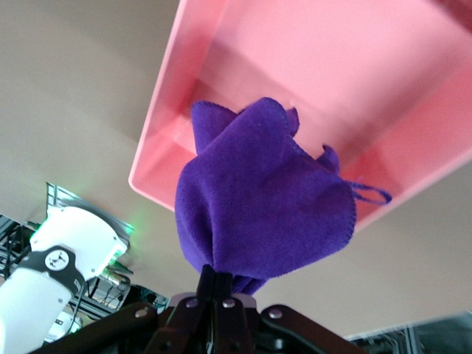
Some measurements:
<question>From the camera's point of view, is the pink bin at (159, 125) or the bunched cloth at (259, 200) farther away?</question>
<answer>The pink bin</answer>
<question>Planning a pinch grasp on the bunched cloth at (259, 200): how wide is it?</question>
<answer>9.9 cm</answer>
